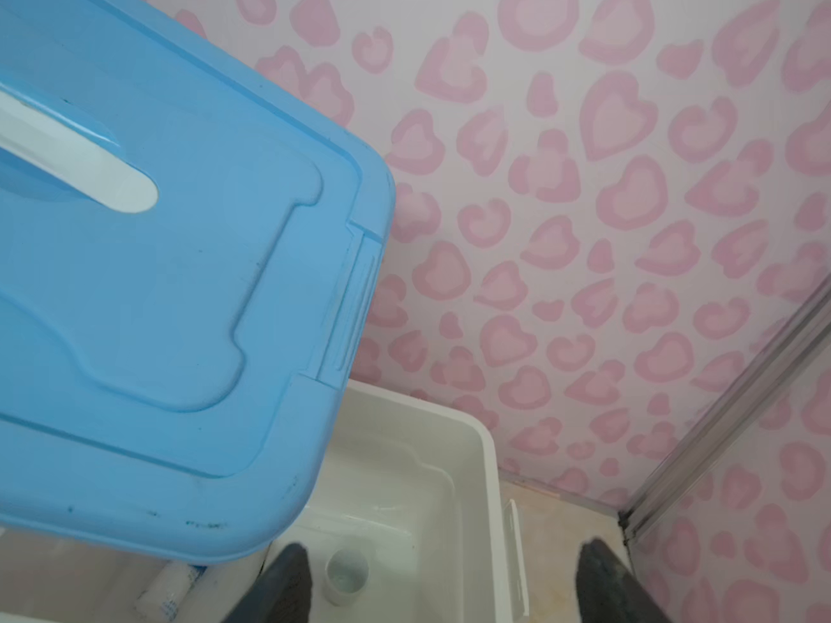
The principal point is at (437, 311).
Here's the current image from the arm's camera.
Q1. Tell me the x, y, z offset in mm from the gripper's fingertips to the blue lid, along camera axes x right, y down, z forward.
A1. -127, -35, 64

